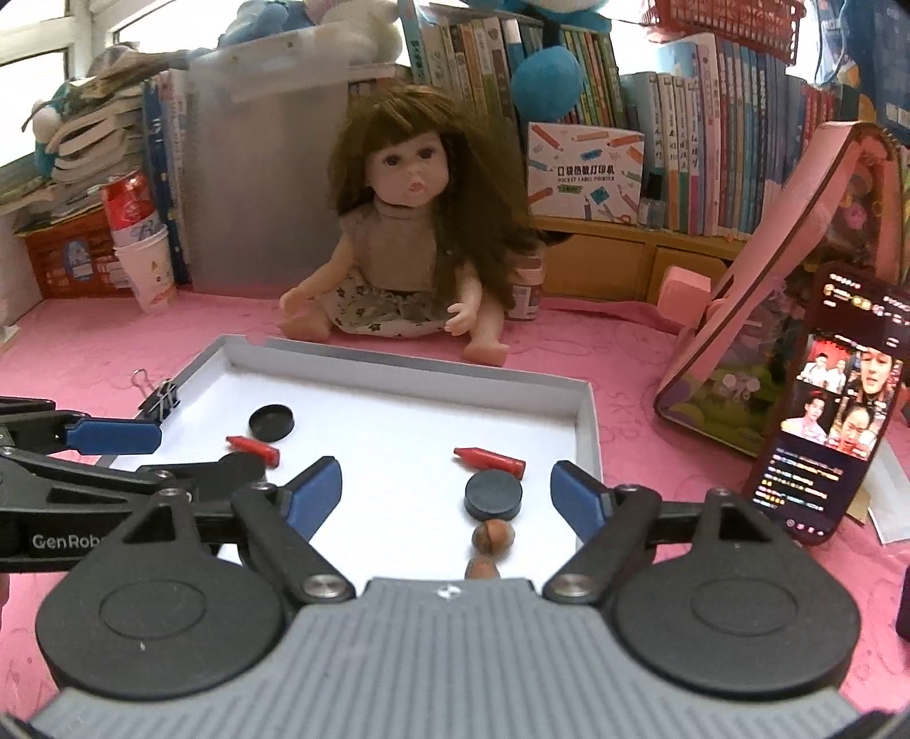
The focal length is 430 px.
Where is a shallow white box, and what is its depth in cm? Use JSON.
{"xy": [390, 416], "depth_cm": 29.8}
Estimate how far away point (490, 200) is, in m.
0.337
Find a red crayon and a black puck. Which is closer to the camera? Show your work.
Red crayon: at (478, 457), depth ≈ 25.7 cm
Black puck: at (491, 493), depth ≈ 23.3 cm
Comparison: 23.3 < 25.7
Answer: black puck
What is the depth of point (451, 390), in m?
0.304
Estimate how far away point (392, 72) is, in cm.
35.4
